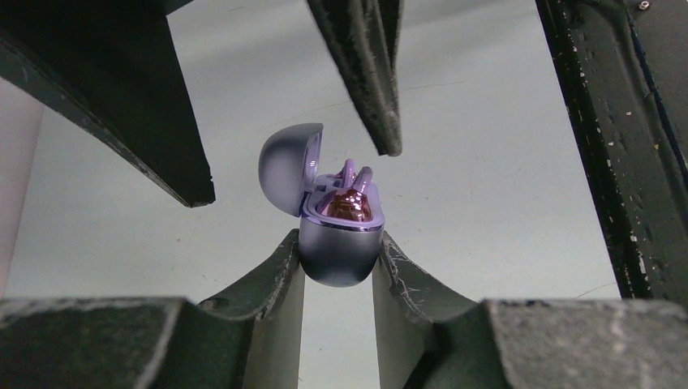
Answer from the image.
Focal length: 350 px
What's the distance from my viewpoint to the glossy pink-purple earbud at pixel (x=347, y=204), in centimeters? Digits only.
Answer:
10.8
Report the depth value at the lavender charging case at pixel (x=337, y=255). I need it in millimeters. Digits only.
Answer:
109
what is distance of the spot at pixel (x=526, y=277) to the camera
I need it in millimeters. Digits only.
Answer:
332
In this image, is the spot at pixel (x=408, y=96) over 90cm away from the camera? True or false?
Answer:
false
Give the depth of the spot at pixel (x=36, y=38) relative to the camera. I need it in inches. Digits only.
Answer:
3.7
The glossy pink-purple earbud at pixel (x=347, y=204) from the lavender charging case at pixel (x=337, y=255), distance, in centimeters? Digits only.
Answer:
1.6
